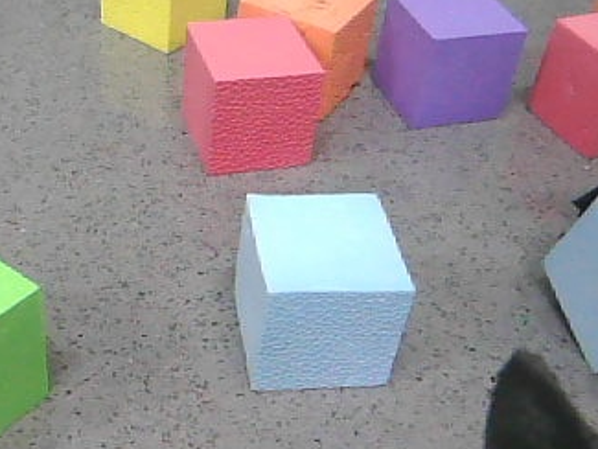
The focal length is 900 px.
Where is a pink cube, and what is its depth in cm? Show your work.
Pixel: (256, 76)
Edges: (251, 18), (257, 171)
Span in pixels = √((257 − 251)² + (171 − 18)²) = 153 px
Physical span ≈ 8.3 cm
Depth = focal length × physical span ÷ span in pixels = 900 × 8.3 ÷ 153 = 48.8 cm
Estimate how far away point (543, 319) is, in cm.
42.7
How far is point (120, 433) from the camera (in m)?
0.362
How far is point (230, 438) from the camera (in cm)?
36.4
